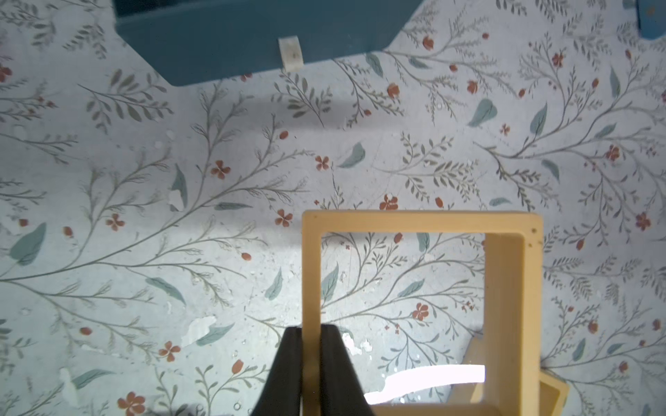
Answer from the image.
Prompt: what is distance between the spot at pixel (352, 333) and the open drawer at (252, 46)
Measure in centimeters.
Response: 22.3 centimetres

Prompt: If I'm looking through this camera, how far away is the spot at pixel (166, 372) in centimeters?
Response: 18.2 centimetres

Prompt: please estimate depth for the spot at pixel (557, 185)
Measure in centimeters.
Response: 22.3 centimetres

